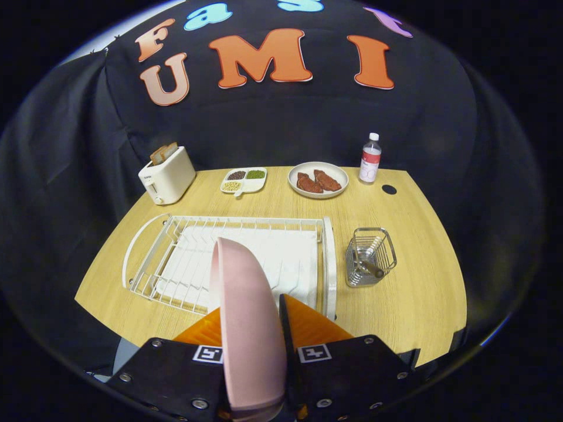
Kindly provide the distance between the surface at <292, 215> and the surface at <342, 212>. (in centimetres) Somewhere around 13.7 cm.
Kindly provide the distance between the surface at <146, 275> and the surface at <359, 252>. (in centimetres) Somewhere around 47.4 cm.
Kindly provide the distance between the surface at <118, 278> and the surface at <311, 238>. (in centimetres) Somewhere around 51.2 cm.
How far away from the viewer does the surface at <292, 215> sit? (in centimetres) 50.4 cm.
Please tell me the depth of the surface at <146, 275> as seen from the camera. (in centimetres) Somewhere near 33.9 cm.
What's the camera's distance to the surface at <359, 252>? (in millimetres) 363 mm or so.
